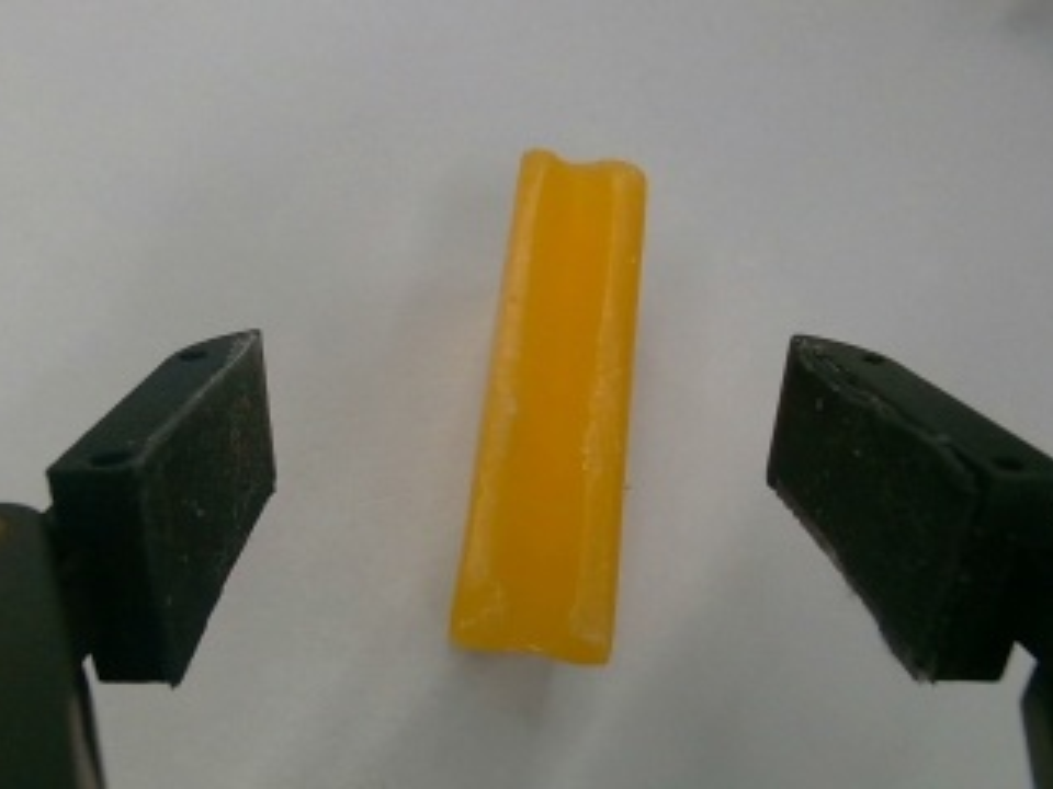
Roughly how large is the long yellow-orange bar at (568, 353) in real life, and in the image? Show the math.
Real size ≈ 10.5 cm
Edge pixels: (528, 653), (594, 161)
Apparent size = √((594 − 528)² + (653 − 161)²) = 496 px
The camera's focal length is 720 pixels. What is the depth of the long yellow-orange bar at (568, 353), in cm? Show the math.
Distance from the camera = focal length × real size ÷ apparent size = 720 × 10.5 ÷ 496 = 15.2 cm
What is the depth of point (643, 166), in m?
0.24
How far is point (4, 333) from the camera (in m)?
0.22
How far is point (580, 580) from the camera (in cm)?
13.1
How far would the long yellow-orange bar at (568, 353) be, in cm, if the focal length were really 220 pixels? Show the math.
Distance from the camera = focal length × real size ÷ apparent size = 220 × 10.5 ÷ 496 = 4.7 cm
